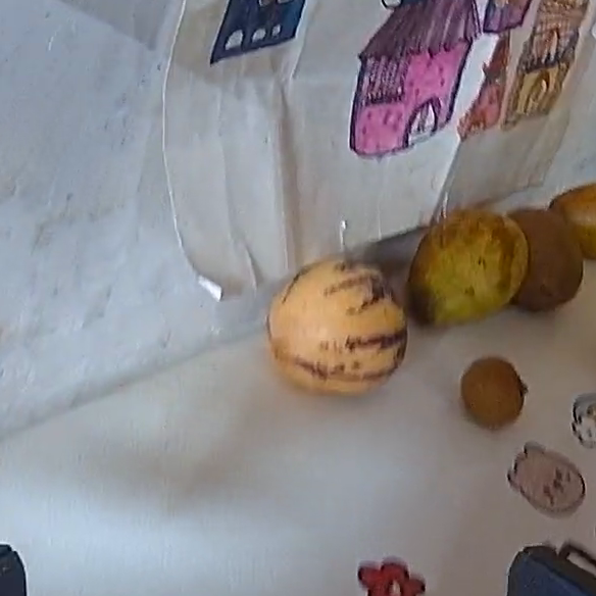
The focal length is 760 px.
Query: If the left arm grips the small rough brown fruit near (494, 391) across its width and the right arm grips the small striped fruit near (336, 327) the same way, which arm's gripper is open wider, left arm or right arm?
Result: right arm
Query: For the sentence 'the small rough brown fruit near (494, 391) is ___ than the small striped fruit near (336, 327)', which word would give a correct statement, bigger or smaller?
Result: smaller
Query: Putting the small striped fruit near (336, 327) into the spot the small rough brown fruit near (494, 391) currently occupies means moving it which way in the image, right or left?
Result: right
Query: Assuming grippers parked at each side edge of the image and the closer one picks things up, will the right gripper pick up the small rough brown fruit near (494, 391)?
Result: yes
